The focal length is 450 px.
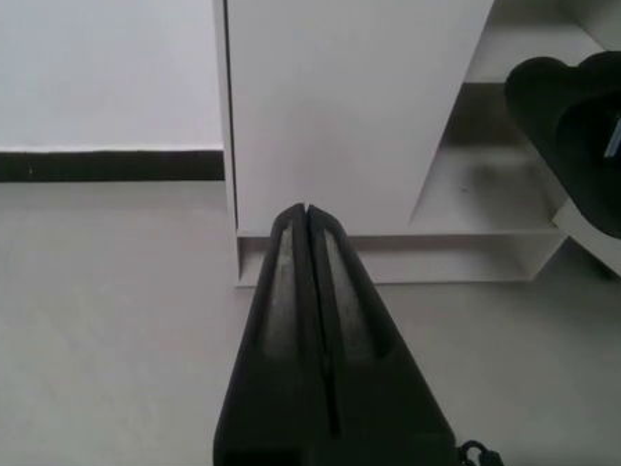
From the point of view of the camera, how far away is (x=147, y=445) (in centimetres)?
50.0

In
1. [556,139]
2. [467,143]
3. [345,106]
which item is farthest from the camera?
[467,143]

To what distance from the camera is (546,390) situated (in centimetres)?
61.4

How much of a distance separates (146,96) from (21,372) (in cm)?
40.3

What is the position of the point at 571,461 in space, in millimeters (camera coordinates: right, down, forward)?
(316, 278, 570)

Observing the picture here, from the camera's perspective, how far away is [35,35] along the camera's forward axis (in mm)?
545

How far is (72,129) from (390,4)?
50.2cm

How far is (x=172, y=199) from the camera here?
700mm

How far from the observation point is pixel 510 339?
65.1 centimetres

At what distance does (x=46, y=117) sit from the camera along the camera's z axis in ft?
2.04

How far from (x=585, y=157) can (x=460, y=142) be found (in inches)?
13.37

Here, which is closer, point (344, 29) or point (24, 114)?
point (344, 29)

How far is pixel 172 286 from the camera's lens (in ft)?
2.03

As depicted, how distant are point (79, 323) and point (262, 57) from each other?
429mm

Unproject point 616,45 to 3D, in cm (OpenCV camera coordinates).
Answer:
(32.6, -20.2, 51.4)

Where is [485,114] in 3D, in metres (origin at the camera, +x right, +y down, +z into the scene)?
(0.264, -0.181, 0.714)

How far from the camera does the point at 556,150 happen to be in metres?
0.35

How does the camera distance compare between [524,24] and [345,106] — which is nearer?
[345,106]

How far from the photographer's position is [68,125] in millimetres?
635

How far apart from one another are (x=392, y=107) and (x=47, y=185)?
56.7cm

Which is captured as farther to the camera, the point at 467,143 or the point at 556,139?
the point at 467,143

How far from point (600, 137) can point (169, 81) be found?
505mm

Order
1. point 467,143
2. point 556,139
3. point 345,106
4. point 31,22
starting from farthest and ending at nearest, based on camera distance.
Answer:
point 467,143 > point 31,22 > point 345,106 > point 556,139
